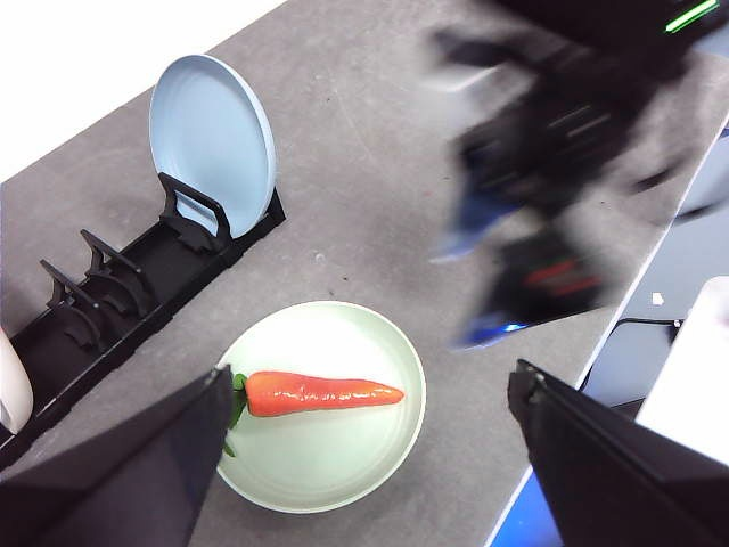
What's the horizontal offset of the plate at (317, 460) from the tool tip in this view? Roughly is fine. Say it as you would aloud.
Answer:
Five centimetres left
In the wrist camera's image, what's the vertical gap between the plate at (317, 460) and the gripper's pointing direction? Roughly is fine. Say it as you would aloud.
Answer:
Twenty-three centimetres down
